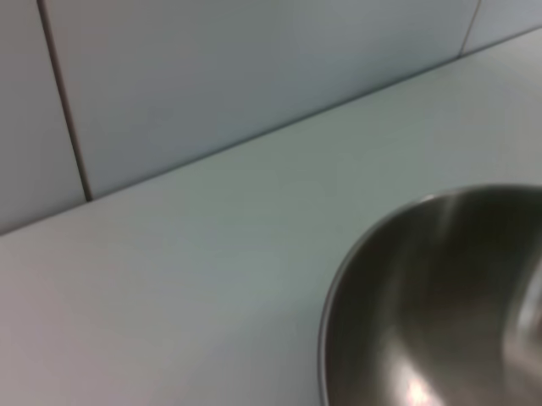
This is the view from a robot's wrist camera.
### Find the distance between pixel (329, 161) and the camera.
0.395 m

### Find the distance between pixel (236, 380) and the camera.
0.269 m

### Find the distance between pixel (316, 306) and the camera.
0.303 m

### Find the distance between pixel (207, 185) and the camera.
0.369 m

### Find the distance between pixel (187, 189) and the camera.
0.365 m

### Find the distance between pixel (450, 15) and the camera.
0.472 m

